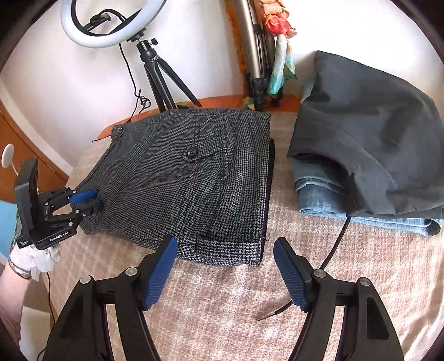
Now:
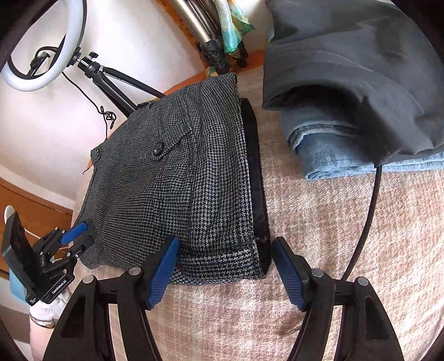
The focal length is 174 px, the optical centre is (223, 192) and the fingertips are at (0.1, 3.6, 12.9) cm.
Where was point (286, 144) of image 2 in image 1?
[293, 184]
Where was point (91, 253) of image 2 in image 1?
[92, 219]
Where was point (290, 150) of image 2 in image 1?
[294, 190]
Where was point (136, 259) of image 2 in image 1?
[154, 232]
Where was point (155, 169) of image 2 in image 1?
[186, 169]
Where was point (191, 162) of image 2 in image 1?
[222, 175]
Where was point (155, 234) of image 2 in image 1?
[179, 217]
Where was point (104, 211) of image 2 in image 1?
[121, 186]
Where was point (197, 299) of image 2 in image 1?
[195, 280]
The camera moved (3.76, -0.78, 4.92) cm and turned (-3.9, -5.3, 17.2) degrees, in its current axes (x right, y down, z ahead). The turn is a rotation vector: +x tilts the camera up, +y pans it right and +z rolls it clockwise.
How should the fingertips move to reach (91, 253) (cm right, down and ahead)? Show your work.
Same point in image 1: (92, 219)
Lens distortion: too large to triangulate
Depth by eye ≈ 20.3 cm
Right of the camera ≈ -20.9 cm
Down from the camera ≈ 9.6 cm
From the fingertips = (right, down, depth) − fingertips = (-20.9, 9.6, 20.3) − (0.1, 3.6, 12.9) = (-21.0, 6.0, 7.4) cm
Between the fingers? no
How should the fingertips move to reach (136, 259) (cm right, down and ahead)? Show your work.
Same point in image 1: (154, 232)
Lens distortion: too large to triangulate
Depth by eye ≈ 13.9 cm
Right of the camera ≈ -8.2 cm
Down from the camera ≈ 6.2 cm
From the fingertips = (right, down, depth) − fingertips = (-8.2, 6.2, 13.9) − (0.1, 3.6, 12.9) = (-8.3, 2.6, 1.0) cm
Between the fingers? no
